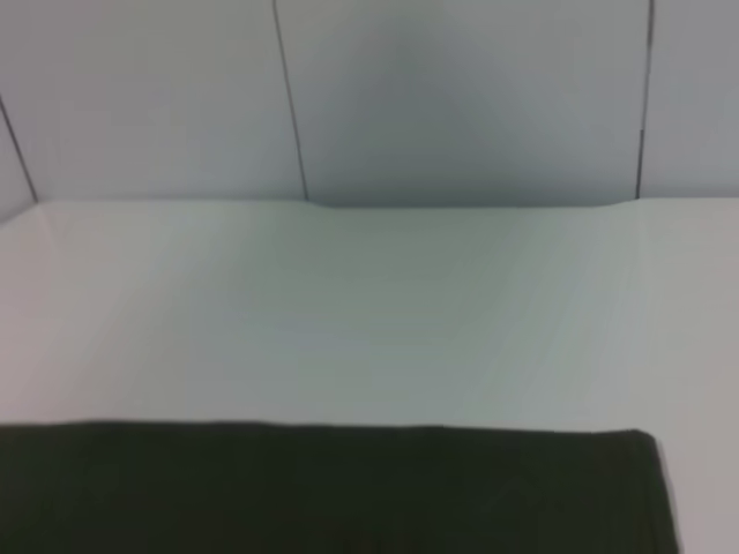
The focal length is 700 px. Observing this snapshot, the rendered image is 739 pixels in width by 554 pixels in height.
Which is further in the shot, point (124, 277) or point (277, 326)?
point (124, 277)

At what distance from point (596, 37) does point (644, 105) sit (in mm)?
90

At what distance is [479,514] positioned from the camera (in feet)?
1.350

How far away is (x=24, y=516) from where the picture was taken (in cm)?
44.7

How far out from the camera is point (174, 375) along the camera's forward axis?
22.47 inches

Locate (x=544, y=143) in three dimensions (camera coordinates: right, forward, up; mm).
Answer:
(190, 795, 154)

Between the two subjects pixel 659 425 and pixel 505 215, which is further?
pixel 505 215

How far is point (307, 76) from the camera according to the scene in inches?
32.15

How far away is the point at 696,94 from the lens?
73.6cm

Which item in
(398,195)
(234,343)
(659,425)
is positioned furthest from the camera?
(398,195)

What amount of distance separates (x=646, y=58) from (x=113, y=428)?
2.019ft

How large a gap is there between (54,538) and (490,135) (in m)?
0.593

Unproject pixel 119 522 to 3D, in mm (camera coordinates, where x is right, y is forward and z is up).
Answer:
(-158, 435, -150)

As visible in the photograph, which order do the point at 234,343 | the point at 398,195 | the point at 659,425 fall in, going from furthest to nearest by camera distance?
the point at 398,195 → the point at 234,343 → the point at 659,425

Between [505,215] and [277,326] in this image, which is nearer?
[277,326]

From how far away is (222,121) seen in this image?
2.825ft

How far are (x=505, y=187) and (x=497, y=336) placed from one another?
303 mm

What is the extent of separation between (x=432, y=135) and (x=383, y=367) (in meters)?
0.365

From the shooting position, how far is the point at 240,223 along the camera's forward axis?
0.846 m

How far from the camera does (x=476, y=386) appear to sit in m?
0.520

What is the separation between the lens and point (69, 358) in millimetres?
612

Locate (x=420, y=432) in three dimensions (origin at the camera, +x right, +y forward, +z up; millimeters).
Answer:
(31, 480, -105)

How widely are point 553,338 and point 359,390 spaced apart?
0.538 ft
